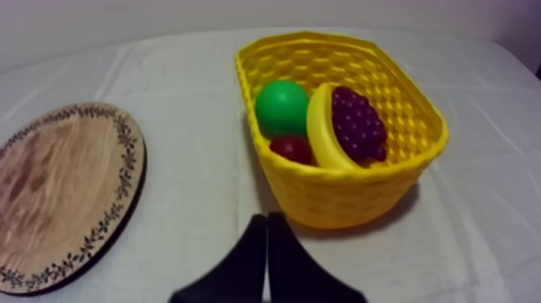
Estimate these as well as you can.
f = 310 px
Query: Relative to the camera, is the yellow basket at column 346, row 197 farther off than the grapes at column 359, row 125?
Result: No
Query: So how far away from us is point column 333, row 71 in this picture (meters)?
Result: 0.390
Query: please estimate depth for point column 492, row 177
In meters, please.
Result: 0.339
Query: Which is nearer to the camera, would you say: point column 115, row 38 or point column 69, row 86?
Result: point column 69, row 86
